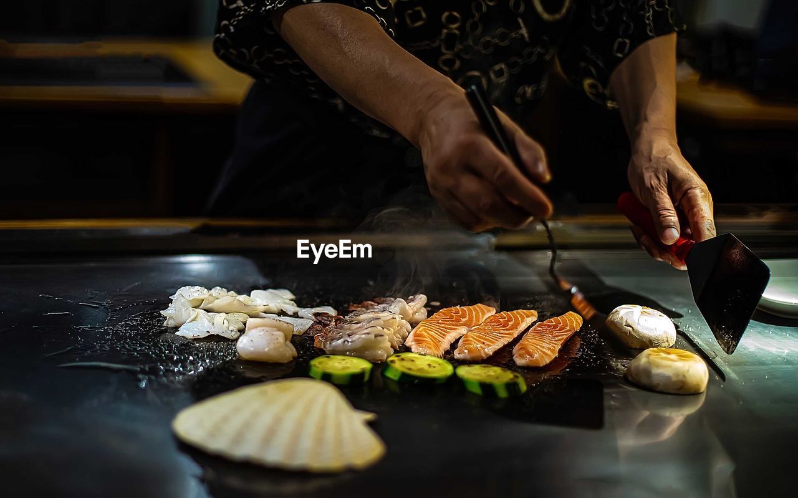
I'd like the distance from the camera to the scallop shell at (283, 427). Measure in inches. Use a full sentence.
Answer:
The distance between the camera and the scallop shell at (283, 427) comes out to 26.0 inches.
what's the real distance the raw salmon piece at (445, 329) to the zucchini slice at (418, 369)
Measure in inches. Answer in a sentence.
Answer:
Taking depth into account, the raw salmon piece at (445, 329) and the zucchini slice at (418, 369) are 3.5 inches apart.
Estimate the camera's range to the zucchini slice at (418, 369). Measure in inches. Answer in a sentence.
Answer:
In camera coordinates, the zucchini slice at (418, 369) has a depth of 29.8 inches.
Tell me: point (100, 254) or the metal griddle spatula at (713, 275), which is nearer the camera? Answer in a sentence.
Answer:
Of point (100, 254) and the metal griddle spatula at (713, 275), the camera is closer to the metal griddle spatula at (713, 275).
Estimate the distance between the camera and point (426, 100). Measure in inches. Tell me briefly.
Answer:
The camera depth at point (426, 100) is 30.2 inches.
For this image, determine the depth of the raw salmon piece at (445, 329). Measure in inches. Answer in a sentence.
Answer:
From the viewpoint of this photo, the raw salmon piece at (445, 329) is 33.0 inches away.
